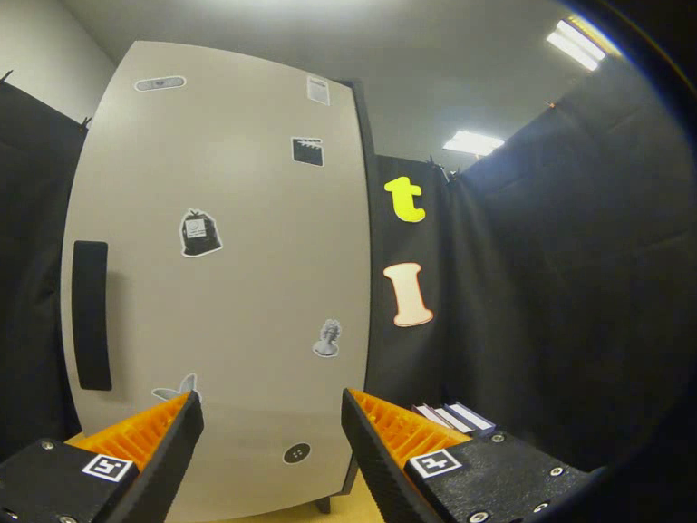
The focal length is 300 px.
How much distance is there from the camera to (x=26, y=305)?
18.21 inches

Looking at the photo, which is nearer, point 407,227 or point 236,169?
point 236,169

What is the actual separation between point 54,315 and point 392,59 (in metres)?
2.70

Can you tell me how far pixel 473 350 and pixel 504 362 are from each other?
15.3 cm

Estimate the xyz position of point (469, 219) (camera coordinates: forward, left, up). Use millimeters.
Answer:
(1274, -575, 213)

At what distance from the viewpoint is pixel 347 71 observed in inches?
75.84

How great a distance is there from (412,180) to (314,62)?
1446mm

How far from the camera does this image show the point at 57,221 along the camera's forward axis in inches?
23.79

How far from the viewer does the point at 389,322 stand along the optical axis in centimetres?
112.5

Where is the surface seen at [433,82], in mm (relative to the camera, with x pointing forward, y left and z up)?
(2036, -880, 1720)

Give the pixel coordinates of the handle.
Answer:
(91, 313)

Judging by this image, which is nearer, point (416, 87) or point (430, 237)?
point (430, 237)

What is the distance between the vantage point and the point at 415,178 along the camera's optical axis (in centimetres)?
145.5

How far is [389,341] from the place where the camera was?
1.10 m

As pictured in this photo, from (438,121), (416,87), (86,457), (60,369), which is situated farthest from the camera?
(438,121)

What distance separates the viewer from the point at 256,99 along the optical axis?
30.0 cm

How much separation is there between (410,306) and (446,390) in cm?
43.8

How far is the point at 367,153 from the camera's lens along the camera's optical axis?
0.40 metres
